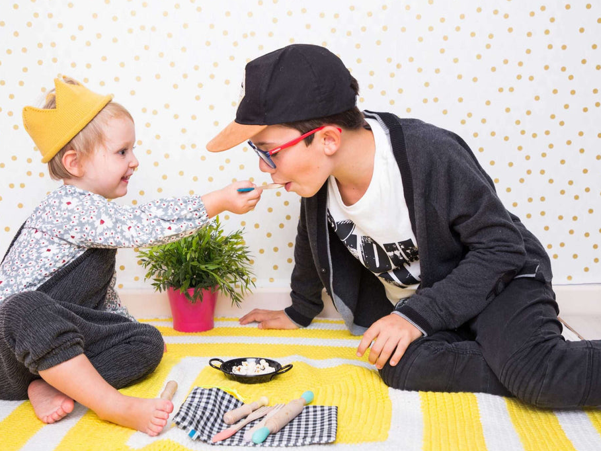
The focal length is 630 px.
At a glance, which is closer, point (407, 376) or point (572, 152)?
point (407, 376)

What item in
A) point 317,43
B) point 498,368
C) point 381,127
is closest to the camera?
point 498,368

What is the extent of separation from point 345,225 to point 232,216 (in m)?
0.41

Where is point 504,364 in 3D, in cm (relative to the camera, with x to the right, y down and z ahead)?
(34, 23, 105)

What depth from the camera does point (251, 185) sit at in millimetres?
1194

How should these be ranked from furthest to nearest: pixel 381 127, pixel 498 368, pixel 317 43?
pixel 317 43 → pixel 381 127 → pixel 498 368

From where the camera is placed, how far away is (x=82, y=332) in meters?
1.07

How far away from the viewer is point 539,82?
157 cm

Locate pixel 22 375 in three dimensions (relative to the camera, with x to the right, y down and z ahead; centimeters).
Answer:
(-48, 26, 106)

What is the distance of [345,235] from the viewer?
1318 mm

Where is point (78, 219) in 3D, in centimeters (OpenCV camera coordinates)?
(-39, -1, 109)

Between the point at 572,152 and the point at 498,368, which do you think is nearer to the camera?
the point at 498,368

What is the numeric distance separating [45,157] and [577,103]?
1247 mm

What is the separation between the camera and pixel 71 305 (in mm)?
1092

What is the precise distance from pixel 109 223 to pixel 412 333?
1.86ft

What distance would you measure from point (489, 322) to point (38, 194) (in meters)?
1.14

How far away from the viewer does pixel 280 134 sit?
1.13 m

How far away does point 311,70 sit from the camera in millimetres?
1087

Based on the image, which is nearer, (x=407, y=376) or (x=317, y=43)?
(x=407, y=376)

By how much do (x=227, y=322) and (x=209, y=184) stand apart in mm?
354

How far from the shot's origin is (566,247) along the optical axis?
1634 millimetres

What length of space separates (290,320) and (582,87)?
3.01ft

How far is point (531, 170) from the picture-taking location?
1.60 meters
